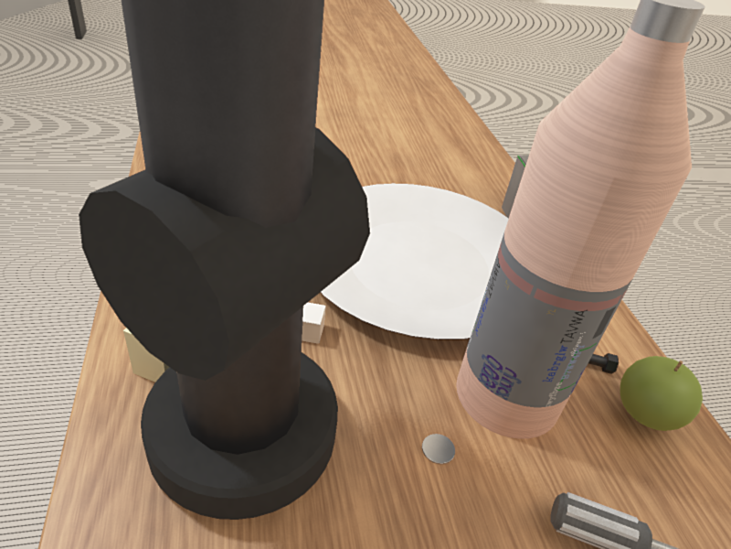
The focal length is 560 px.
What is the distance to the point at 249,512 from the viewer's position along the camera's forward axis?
365mm

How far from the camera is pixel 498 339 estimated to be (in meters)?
0.401

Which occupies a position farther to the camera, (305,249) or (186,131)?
(305,249)

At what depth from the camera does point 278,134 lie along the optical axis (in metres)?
0.237

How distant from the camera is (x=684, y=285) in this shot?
1.897 m

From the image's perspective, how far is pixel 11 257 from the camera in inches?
64.64

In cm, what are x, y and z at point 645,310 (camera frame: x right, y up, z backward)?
(87.8, -11.3, -177.0)

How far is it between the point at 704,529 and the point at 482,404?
0.573 feet

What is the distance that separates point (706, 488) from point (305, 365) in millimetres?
319

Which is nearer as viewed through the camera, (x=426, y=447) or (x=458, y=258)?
(x=426, y=447)

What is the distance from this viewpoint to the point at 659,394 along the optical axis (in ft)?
1.430

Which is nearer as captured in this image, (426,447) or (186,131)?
(186,131)

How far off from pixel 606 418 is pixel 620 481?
5.8 centimetres

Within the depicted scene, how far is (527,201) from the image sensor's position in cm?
34.6

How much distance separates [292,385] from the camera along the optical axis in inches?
14.30

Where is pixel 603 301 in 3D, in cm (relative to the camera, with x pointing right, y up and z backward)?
(15.0, -1.7, -35.6)

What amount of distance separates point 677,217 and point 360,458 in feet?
7.348
